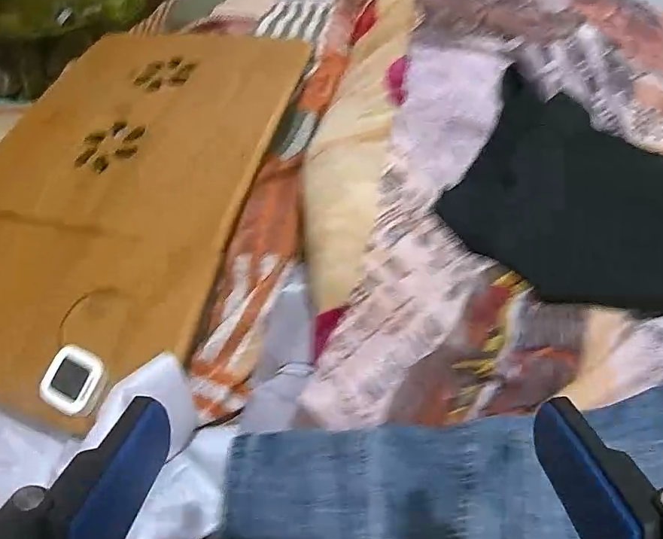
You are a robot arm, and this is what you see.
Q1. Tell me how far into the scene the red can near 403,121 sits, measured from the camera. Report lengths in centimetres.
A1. I don't see a red can.

Q2. Estimate depth: the wooden lap desk near 101,241. Report lengths in centimetres.
A2. 35.2 centimeters.

Q3. Of the two, point 633,493 and point 82,98, which one is farther back?
A3. Point 82,98.

